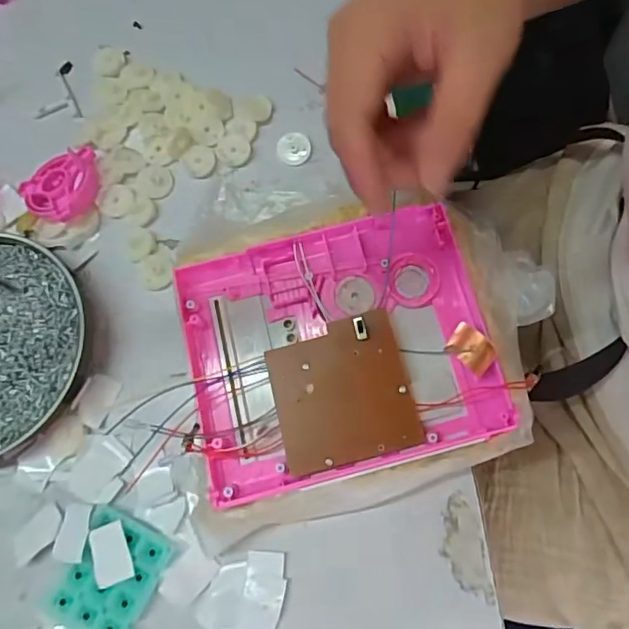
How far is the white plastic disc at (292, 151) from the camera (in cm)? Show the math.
Endpoints: (276, 149), (312, 149)
True span ≈ 2.5 cm
Span in the image = 312 - 276 = 36 px
Focal length ≈ 550 px
Depth = focal length × true span / span in the image = 550 × 2.5 / 36 = 38.2 cm
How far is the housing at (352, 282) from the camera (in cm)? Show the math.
Endpoints: (194, 390), (482, 314)
True span ≈ 16.7 cm
Span in the image = √((482 - 194)² + (390 - 314)²) = 298 px
Depth = focal length × true span / span in the image = 550 × 16.7 / 298 = 30.8 cm
